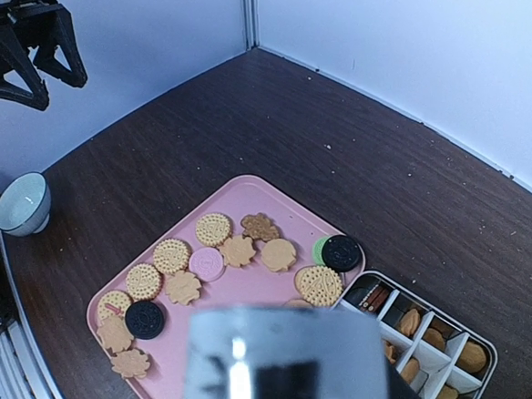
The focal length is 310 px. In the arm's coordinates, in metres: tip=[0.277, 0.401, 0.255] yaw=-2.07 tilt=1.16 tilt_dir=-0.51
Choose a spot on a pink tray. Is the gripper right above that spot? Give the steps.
Pink tray: at (246, 194)
Going straight down, the gripper lands at: (296, 389)
Error right in the image ~ -0.068 m
Error up in the image ~ 0.254 m
Image right, in the arm's axes = (cos(yaw), sin(yaw)) = (cos(-2.07), sin(-2.07)) = (-0.479, -0.878)
Image up, in the arm's axes = (-sin(yaw), cos(yaw)) = (0.878, -0.479)
Move = error right * image right + error up * image up = -0.068 * (-0.479, -0.878) + 0.254 * (0.878, -0.479) = (0.256, -0.062) m
New position = tip + move = (0.277, 0.401) + (0.256, -0.062) = (0.533, 0.339) m
Length of the move = sqrt(0.256**2 + (-0.062)**2) = 0.263 m
Lined up (within 0.02 m)? 0.263 >= 0.02, so no
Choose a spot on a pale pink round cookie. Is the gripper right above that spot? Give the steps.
Pale pink round cookie: at (207, 262)
Going straight down, the gripper lands at: (296, 389)
Error right in the image ~ -0.107 m
Error up in the image ~ 0.144 m
Image right, in the arm's axes = (cos(yaw), sin(yaw)) = (cos(-2.07), sin(-2.07)) = (-0.479, -0.878)
Image up, in the arm's axes = (-sin(yaw), cos(yaw)) = (0.878, -0.479)
Move = error right * image right + error up * image up = -0.107 * (-0.479, -0.878) + 0.144 * (0.878, -0.479) = (0.178, 0.025) m
New position = tip + move = (0.277, 0.401) + (0.178, 0.025) = (0.455, 0.426) m
Length of the move = sqrt(0.178**2 + 0.025**2) = 0.180 m
Lined up (within 0.02 m)? 0.180 >= 0.02, so no
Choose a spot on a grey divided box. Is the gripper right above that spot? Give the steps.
Grey divided box: at (424, 384)
Going straight down, the gripper lands at: (296, 389)
Error right in the image ~ 0.135 m
Error up in the image ~ -0.010 m
Image right, in the arm's axes = (cos(yaw), sin(yaw)) = (cos(-2.07), sin(-2.07)) = (-0.479, -0.878)
Image up, in the arm's axes = (-sin(yaw), cos(yaw)) = (0.878, -0.479)
Move = error right * image right + error up * image up = 0.135 * (-0.479, -0.878) + (-0.010) * (0.878, -0.479) = (-0.073, -0.114) m
New position = tip + move = (0.277, 0.401) + (-0.073, -0.114) = (0.204, 0.287) m
Length of the move = sqrt((-0.073)**2 + (-0.114)**2) = 0.135 m
Lined up (within 0.02 m)? 0.135 >= 0.02, so no
